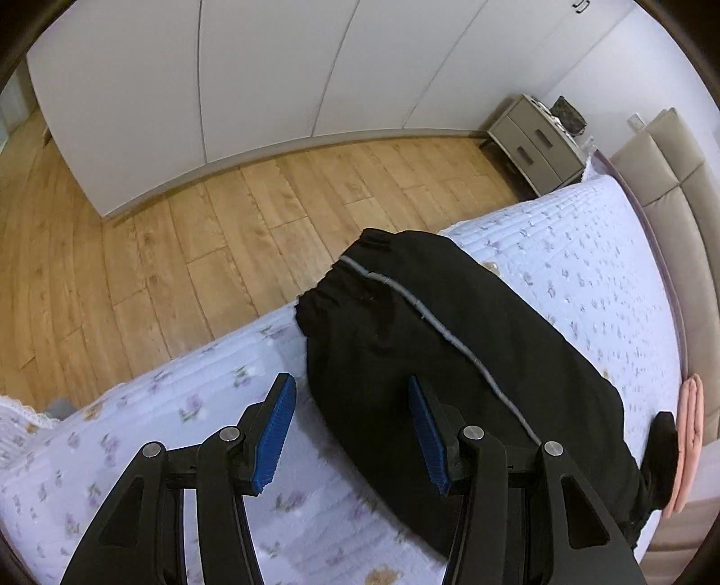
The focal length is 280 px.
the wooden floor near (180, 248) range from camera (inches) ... 24.3
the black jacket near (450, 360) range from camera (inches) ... 5.0
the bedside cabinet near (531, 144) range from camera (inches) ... 37.0
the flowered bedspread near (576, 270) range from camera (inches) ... 8.5
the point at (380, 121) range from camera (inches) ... 32.6
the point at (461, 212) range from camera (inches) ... 37.5
